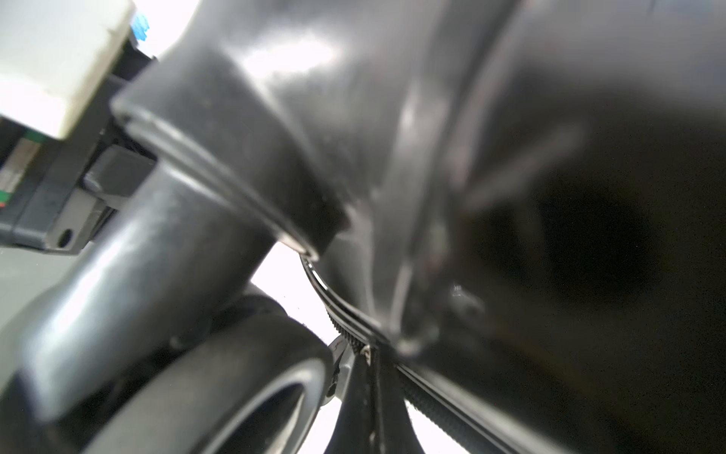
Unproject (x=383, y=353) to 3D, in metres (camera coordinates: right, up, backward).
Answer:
(0.008, -0.050, -0.106)

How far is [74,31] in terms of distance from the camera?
0.221 feet

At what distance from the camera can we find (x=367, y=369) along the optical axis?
0.278ft

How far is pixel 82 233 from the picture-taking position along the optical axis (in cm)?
9.6

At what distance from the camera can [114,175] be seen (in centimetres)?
9.1

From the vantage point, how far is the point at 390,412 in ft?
0.222

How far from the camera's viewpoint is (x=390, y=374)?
8.3 cm

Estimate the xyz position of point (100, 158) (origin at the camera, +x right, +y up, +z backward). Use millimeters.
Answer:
(-91, 22, -88)

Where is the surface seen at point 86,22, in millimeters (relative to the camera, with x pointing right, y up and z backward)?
(-75, 51, -68)

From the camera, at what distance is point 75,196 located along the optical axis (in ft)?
0.287

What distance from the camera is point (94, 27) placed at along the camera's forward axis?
0.229ft

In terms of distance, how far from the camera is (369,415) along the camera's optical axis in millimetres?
69
